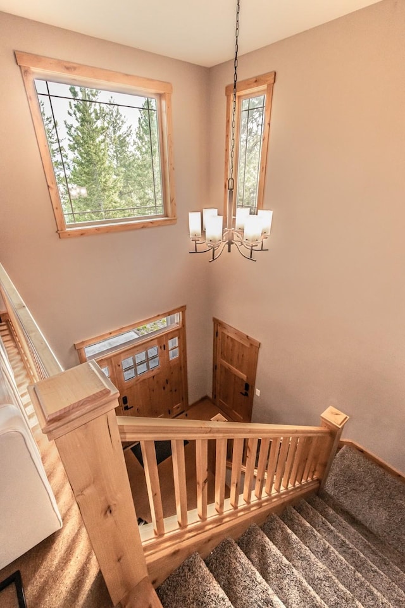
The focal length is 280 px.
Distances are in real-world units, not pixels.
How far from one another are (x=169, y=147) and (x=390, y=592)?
453 centimetres

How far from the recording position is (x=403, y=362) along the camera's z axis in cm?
271

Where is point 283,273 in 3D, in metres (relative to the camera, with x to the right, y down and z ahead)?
(1.03, -0.39, 3.53)

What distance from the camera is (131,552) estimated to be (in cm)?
103

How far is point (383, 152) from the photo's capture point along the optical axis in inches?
94.8

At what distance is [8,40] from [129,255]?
218 centimetres

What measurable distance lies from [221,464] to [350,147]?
287cm

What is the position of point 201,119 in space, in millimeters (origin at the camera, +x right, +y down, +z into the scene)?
(-13, -2471, 3719)

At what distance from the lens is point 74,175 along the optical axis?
10.2 feet

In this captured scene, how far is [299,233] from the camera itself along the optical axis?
3.22 metres

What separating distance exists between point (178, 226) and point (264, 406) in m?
3.09

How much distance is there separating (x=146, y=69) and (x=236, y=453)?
12.7 ft

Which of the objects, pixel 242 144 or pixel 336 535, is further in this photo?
pixel 242 144

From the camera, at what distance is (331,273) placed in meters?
3.05

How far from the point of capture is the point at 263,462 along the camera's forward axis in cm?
167

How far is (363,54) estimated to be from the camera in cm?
233

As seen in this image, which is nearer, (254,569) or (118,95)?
(254,569)

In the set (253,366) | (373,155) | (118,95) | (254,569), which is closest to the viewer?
(254,569)

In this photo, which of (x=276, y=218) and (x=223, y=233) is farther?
(x=276, y=218)

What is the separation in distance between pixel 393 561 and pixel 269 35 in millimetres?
4827

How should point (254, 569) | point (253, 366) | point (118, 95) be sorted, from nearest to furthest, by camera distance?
point (254, 569)
point (118, 95)
point (253, 366)

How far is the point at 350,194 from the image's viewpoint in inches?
106

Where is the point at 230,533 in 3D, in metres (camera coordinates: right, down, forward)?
(0.16, 1.29, 1.57)
